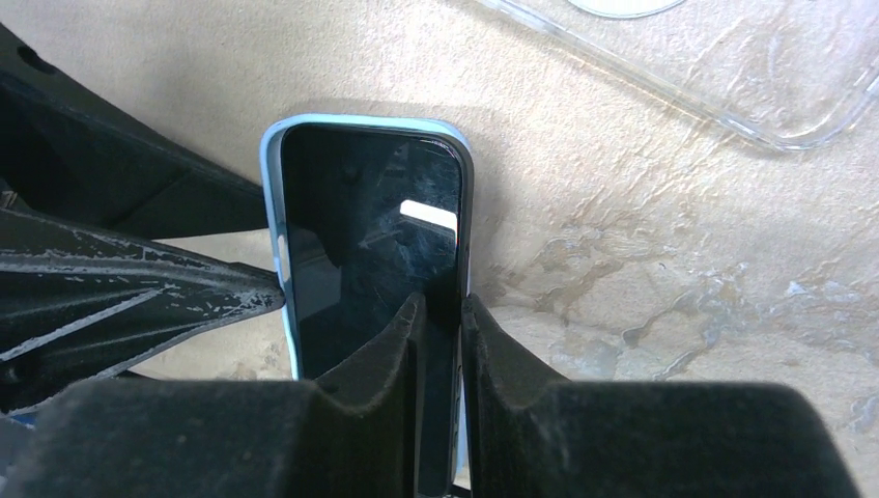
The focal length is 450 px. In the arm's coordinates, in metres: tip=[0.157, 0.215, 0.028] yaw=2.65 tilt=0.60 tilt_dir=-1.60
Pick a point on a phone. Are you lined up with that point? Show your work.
Phone: pixel (367, 176)
Going straight down, the gripper lands at: (447, 295)
Error right in the image ≈ -0.028 m
Error up in the image ≈ 0.039 m
Image right, in the arm's axes = (cos(yaw), sin(yaw)) = (cos(2.65), sin(2.65)) = (-0.882, 0.472)
Image up, in the arm's axes = (-sin(yaw), cos(yaw)) = (-0.472, -0.882)
Move = error right * image right + error up * image up = -0.028 * (-0.882, 0.472) + 0.039 * (-0.472, -0.882) = (0.006, -0.048) m
New position = tip + move = (0.157, 0.215) + (0.006, -0.048) = (0.163, 0.167) m
Distance to move = sqrt(0.006^2 + (-0.048)^2) = 0.048 m
Lined up (within 0.02 m)? 0.048 >= 0.02, so no
